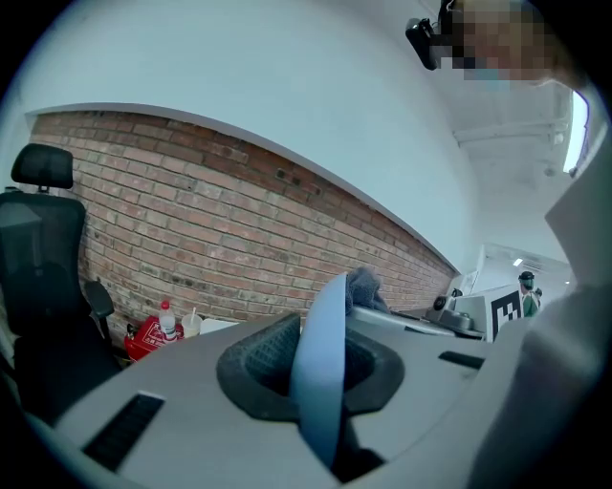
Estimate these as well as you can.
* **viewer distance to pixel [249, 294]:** 66.7 centimetres
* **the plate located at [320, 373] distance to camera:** 6.0 centimetres
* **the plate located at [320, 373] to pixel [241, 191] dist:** 64.9 centimetres
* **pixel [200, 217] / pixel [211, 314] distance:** 48.5 centimetres
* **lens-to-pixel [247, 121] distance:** 38.7 centimetres
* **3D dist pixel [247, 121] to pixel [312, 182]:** 38.8 centimetres
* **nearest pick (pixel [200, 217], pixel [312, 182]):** Pixel [200, 217]
